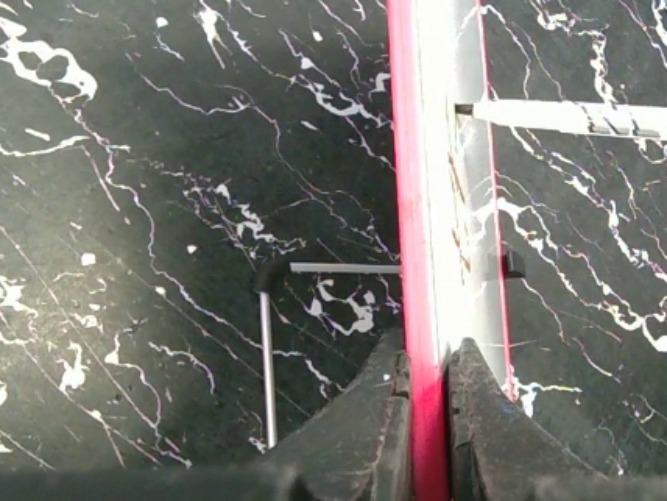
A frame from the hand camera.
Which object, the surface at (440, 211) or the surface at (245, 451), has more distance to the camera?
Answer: The surface at (245, 451).
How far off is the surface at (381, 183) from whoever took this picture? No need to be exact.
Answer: Approx. 417 millimetres.
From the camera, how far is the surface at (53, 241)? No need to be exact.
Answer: Approx. 342 millimetres.
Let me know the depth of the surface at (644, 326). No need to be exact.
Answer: Approx. 480 millimetres.
